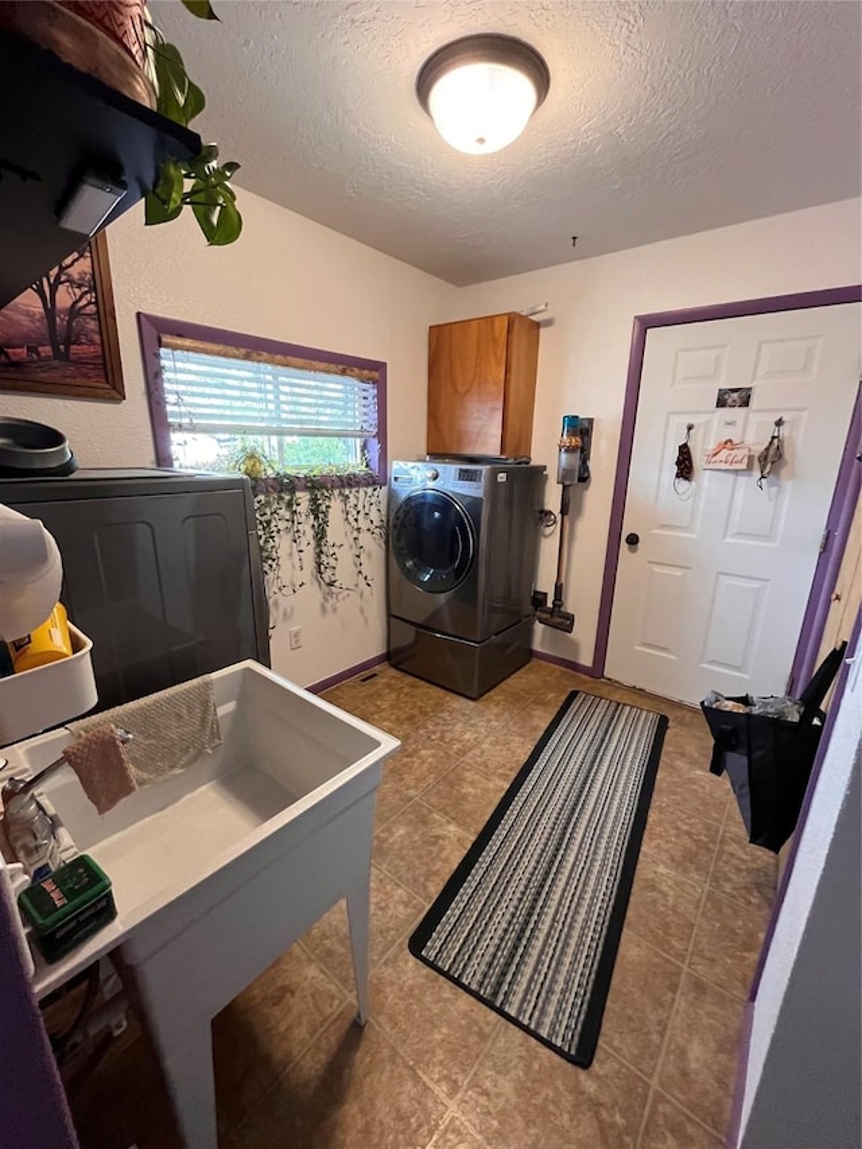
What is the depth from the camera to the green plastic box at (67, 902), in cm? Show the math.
Edges: (27, 932), (111, 884)
Physical size across the line of sight ~ 11.7 cm
Apparent size = sqrt((111 - 27)**2 + (932 - 884)**2) = 97 px
Focal length ~ 460 px
Distance from the camera = focal length * physical size / apparent size = 460 * 11.7 / 97 = 55.5 cm
